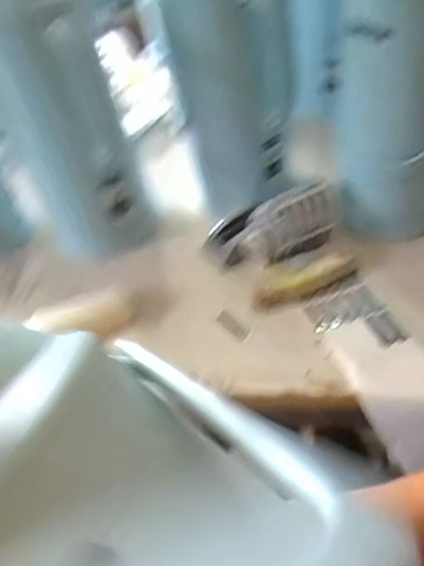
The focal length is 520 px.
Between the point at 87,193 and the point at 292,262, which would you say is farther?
the point at 87,193

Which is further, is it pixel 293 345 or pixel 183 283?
pixel 183 283

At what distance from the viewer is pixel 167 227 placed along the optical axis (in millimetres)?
841

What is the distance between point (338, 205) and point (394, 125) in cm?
15.8

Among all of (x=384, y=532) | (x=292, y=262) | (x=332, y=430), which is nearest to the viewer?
(x=384, y=532)

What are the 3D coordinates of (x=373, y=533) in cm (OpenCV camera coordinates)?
(12.1, 18.8, 35.4)

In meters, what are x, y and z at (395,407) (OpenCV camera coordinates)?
(0.195, 0.132, 0.517)

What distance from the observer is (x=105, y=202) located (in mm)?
752

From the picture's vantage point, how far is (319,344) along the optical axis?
1.969ft

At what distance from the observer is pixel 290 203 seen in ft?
2.179

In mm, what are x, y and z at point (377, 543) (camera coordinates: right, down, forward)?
(122, 193, 347)

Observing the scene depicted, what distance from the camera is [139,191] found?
795 millimetres

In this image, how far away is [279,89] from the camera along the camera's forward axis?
722mm

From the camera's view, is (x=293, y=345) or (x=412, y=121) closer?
(x=293, y=345)

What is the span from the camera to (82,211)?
2.502ft

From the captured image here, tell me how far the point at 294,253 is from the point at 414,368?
0.722 feet

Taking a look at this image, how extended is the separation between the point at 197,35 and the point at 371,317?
0.376 metres

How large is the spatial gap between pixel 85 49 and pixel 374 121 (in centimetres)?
41.4

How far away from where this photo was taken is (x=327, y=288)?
2.169 feet

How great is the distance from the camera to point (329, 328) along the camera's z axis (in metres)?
0.611

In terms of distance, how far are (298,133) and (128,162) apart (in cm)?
34.3

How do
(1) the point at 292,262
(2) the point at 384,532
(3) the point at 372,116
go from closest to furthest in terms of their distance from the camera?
(2) the point at 384,532
(1) the point at 292,262
(3) the point at 372,116

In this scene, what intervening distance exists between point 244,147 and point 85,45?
0.696 ft
